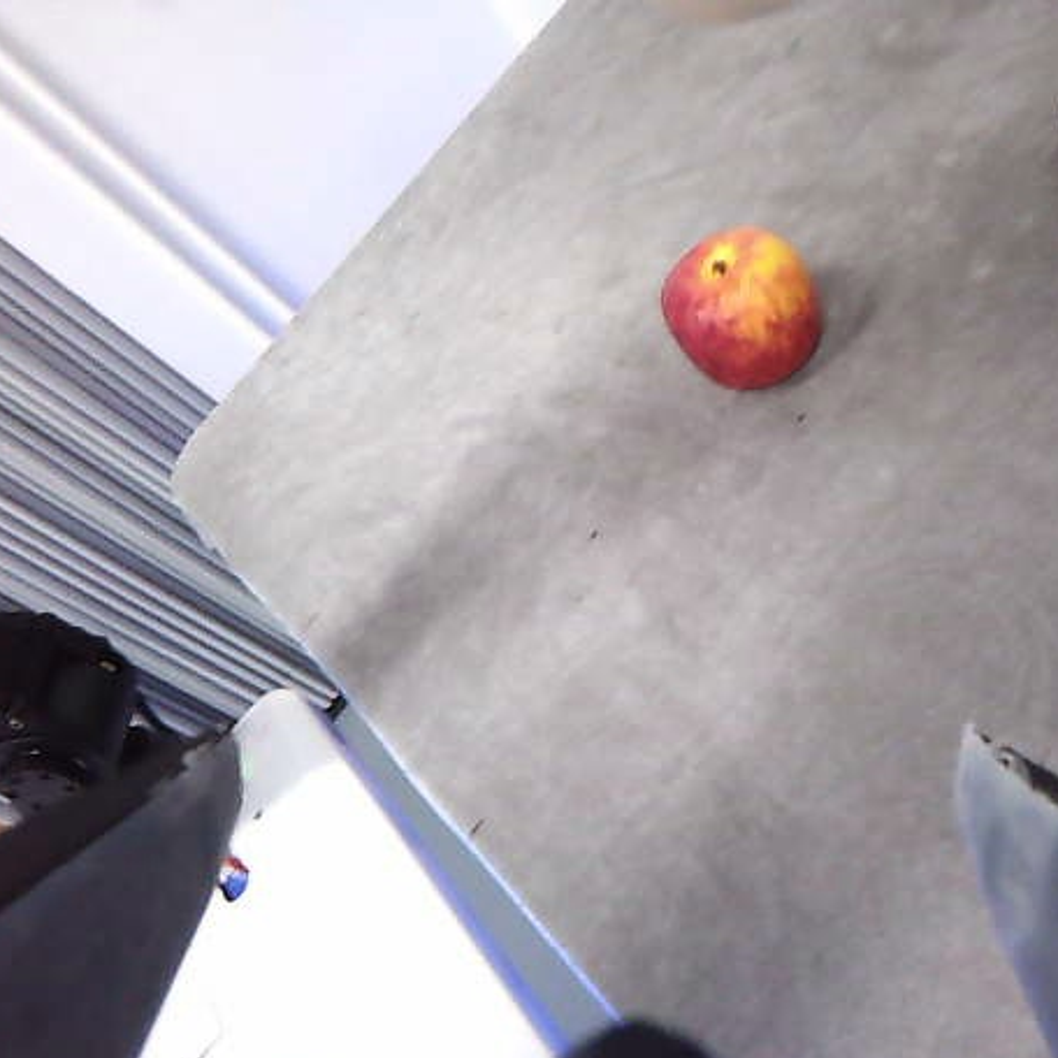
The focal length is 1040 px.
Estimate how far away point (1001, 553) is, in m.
0.403
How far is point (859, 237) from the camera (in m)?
0.546
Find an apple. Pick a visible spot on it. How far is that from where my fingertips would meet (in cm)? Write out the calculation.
Where the fingertips would meet: at (623, 755), depth ≈ 13.4 cm
Apple: at (741, 307), depth ≈ 47.9 cm
Forward = object depth − fingertip depth = 47.9 − 13.4 = 34.5 cm
Right of the fingertips ≈ 5.4 cm
Down from the fingertips ≈ -13.9 cm
Straight-line distance = √(forward² + right² + down²) = √(34.5² + 5.4² + (-13.9)²) = 37.6 cm
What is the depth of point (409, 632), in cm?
58.1
